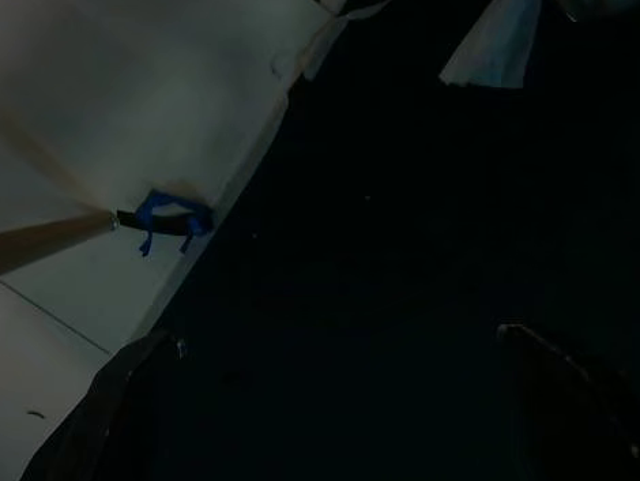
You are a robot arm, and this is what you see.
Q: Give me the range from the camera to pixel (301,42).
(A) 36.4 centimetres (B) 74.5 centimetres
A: A
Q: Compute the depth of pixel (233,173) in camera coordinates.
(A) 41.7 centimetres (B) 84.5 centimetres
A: A
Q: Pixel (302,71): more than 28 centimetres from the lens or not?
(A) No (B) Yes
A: B
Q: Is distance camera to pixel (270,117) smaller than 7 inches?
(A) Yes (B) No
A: B
